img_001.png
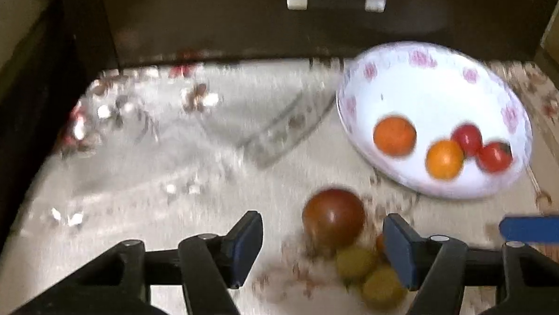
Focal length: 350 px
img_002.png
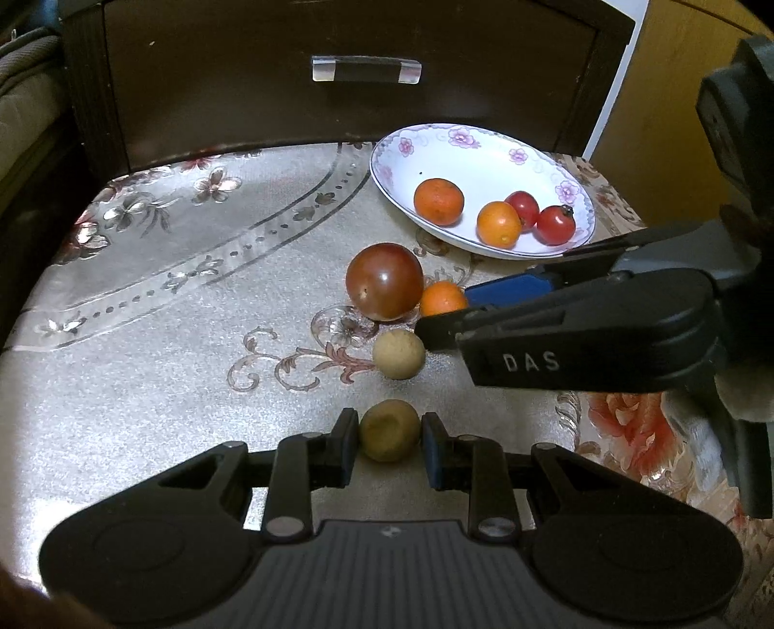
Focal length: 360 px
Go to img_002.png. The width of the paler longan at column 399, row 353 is 27 millimeters.
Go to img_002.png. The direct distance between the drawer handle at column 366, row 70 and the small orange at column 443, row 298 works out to 205 millimeters.
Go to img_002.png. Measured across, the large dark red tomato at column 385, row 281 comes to 41 millimeters.
